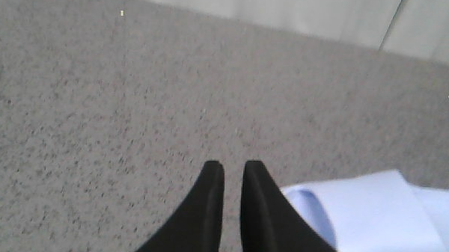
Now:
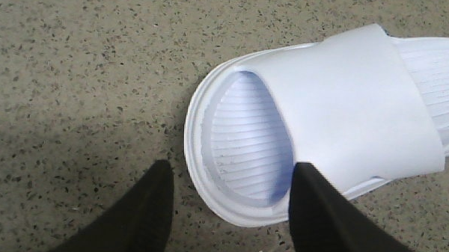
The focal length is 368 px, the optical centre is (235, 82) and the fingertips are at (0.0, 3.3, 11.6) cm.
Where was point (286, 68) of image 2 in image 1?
[332, 189]
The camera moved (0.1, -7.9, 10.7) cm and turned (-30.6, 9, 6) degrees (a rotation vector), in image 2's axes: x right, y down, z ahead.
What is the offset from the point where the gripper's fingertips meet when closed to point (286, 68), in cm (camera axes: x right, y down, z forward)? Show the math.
In image 1: (332, 189)
Lens distortion: small
With the camera's turn undone = (332, 189) rotated by (30.6, -9, -6) degrees = (271, -20)
Shift in y = -20 - 68 = -88 px
Pixels from centre = -20 - 82 = -102 px
Depth = (focal length * move down - pixels from centre * move ahead) / shift = (368 * (-7.9) - (-102) * 10.7) / (-88) = (-2907.2 - (-1091.4)) / (-88) = -1815.8 / (-88) = 20.6 cm
Right of the camera = (x - centre x) * depth / focal length = (286 - 235) * 20.6 / 368 = 2.9 cm
Down from the camera = (y - centre y) * depth / focal length = (68 - 82) * 20.6 / 368 = -0.8 cm
From the fingertips = (right, down, depth) - fingertips = (2.9, -0.8, 20.6) - (0.0, 3.3, 11.6) = (2.9, -4.1, 9.0) cm
Between the fingers? no
